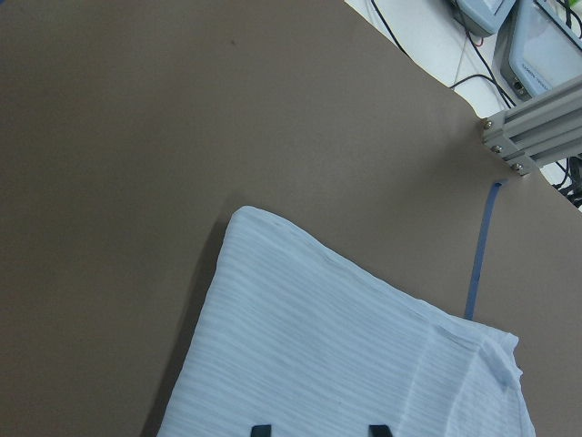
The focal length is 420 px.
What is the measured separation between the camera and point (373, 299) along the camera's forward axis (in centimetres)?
31.3

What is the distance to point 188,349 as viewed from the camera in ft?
0.793

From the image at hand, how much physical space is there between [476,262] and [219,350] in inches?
9.86

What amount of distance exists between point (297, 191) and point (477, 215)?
0.194m

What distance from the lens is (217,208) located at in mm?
271

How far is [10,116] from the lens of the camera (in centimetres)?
22.4

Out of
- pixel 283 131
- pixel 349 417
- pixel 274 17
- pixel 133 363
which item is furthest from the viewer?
pixel 274 17

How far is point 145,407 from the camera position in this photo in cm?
22.3

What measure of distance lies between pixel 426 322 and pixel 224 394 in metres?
0.171

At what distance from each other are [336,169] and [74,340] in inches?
8.23

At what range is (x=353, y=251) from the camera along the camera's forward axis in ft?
1.036

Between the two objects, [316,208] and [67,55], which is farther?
[316,208]

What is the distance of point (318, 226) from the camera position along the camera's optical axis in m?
0.306

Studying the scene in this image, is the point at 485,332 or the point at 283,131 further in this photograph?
the point at 485,332

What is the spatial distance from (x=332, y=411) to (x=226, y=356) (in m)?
0.082

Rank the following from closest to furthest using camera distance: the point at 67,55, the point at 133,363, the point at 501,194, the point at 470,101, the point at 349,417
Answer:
the point at 133,363 → the point at 67,55 → the point at 349,417 → the point at 501,194 → the point at 470,101

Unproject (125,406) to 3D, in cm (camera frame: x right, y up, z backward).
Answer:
(-8.6, -9.6, -21.9)

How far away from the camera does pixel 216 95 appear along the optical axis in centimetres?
29.0

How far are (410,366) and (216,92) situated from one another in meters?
0.242

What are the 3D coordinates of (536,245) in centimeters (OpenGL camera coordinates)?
(25.2, -2.5, -43.3)

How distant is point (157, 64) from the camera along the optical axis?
27.3 cm

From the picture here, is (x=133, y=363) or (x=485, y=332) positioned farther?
(x=485, y=332)

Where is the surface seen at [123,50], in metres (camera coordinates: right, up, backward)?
(-0.105, 0.106, -0.264)
